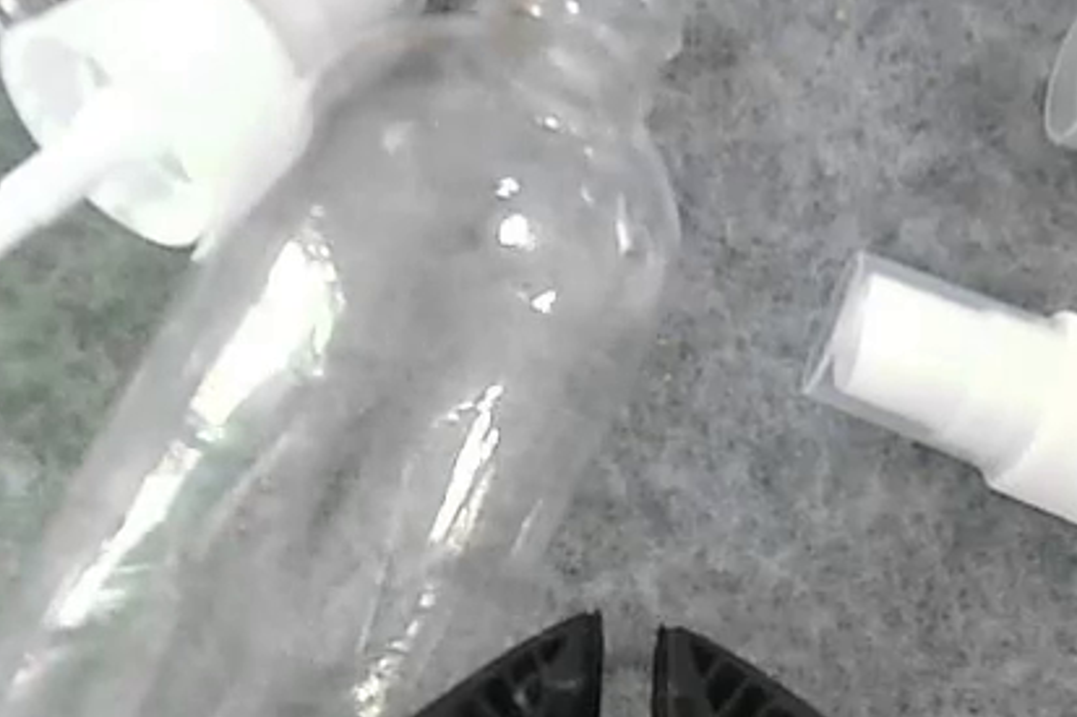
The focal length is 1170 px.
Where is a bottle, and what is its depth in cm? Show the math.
Position in the image: (342, 449)
Edge pixels: (134, 379), (493, 596)
Apparent span = √((493 - 134)² + (596 - 379)²) = 419 px
True span ≈ 4.8 cm
Distance from the camera = focal length · true span / apparent span = 1170 · 4.8 / 419 = 13.4 cm
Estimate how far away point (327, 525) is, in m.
0.126
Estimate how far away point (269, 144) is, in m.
0.127
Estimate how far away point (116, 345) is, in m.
0.136
